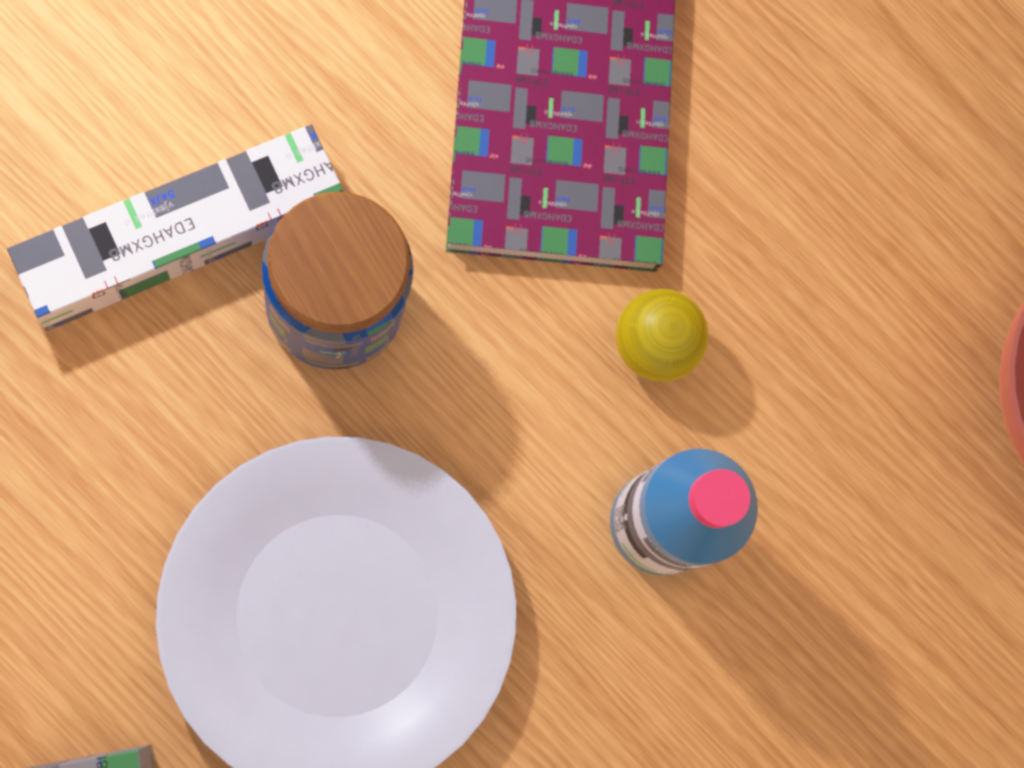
What's farther from the viewpoint: the jar near [336, 280] or pixel [859, 115]? -> The farther one is pixel [859, 115].
How far is the box near [170, 228] from where the picture was taken? (in inches) -> I'd estimate 36.7 inches.
How far off is pixel [573, 226] from whoever took this picture? (in inches) -> Around 38.7 inches.
distance from camera to the bottle near [684, 513]? (in inches) -> Maybe 33.6 inches.
At what distance from the camera does the plate near [336, 610] appear? (in inches) -> I'd say 37.0 inches.
Pixel [71, 95]: less than 20 inches from camera? (yes/no) -> No.
How far does pixel [470, 723] lie from the point of view of this shot? (in inches) -> Pixel [470, 723] sits about 36.2 inches away.
